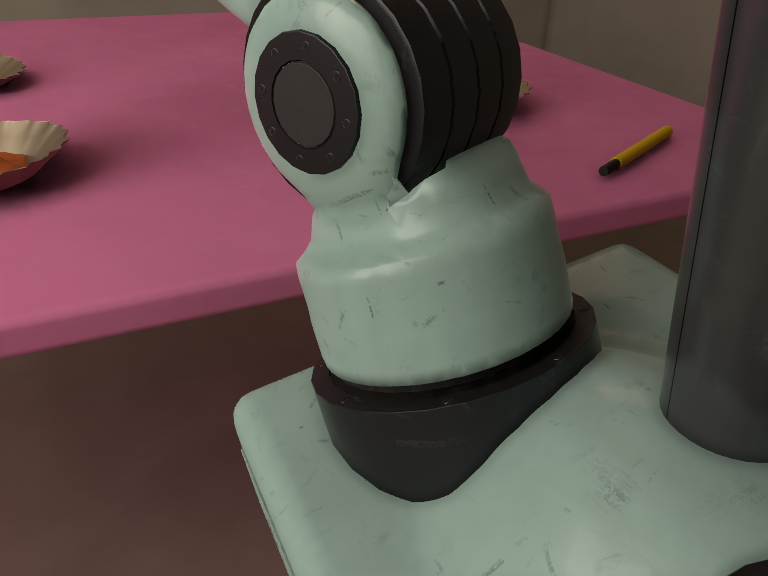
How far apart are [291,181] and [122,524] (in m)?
1.127

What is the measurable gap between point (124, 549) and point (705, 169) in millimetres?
1240

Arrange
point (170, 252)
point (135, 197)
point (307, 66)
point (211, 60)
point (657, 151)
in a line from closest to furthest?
point (307, 66), point (170, 252), point (135, 197), point (657, 151), point (211, 60)

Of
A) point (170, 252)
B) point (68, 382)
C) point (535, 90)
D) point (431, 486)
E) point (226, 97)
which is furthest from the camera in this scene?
point (68, 382)

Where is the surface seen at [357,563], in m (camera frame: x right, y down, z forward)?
(-0.012, 0.121, 0.300)

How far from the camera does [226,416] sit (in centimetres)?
150.4

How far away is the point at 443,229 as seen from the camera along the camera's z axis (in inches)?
11.58

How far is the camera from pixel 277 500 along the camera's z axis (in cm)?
33.9

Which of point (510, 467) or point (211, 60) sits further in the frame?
point (211, 60)

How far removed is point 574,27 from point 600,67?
0.960 feet

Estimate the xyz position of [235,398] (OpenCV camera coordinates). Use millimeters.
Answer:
(-338, 252, 1556)

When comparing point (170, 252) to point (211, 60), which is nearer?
point (170, 252)

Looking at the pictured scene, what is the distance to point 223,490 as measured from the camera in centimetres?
132.5

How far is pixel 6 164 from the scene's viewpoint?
0.727 meters

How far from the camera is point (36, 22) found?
4.704 ft

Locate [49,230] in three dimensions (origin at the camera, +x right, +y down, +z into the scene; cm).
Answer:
(-31.1, -5.3, 63.4)

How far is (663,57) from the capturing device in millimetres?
3144

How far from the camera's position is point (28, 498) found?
1292mm

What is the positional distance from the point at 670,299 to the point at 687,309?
0.623 ft

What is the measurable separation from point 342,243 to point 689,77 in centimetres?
318.0

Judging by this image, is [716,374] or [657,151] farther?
[657,151]

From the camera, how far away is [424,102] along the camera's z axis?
273mm
